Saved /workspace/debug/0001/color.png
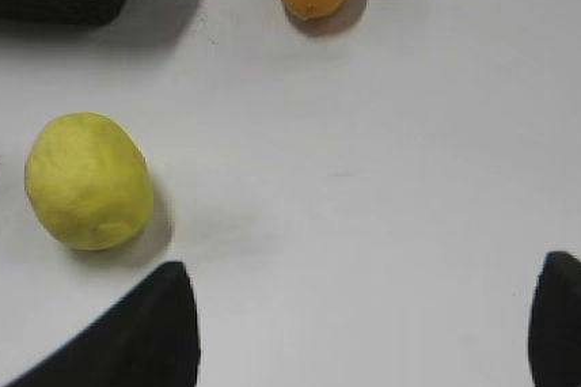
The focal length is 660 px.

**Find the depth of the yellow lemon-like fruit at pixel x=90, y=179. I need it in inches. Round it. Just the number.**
13

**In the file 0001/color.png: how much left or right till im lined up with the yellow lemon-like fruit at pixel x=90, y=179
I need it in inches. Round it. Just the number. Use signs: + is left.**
5

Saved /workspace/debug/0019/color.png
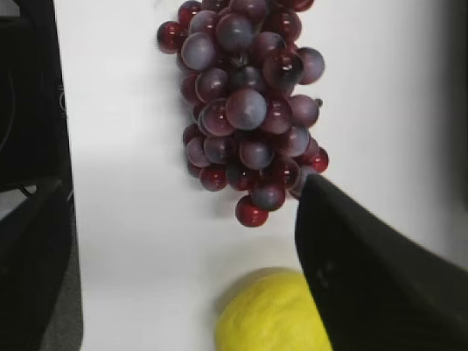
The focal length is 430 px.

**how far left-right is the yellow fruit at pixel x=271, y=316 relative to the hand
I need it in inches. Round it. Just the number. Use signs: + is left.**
-2

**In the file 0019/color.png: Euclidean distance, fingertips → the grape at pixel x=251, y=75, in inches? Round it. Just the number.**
4

